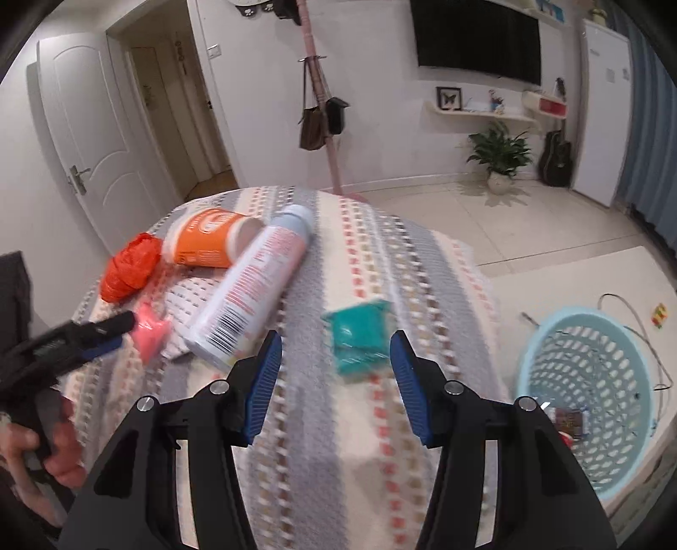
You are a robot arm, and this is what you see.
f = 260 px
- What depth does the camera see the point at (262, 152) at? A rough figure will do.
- Around 5 ft.
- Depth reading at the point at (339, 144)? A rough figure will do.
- Around 5 ft.
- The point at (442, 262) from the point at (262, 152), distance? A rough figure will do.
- Around 6 ft.
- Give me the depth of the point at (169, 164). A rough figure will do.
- Around 7 ft.
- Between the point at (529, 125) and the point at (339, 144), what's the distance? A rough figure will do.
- Around 5 ft.
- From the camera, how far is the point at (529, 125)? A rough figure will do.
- Around 5 ft.
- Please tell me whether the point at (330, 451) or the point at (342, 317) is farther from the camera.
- The point at (342, 317).
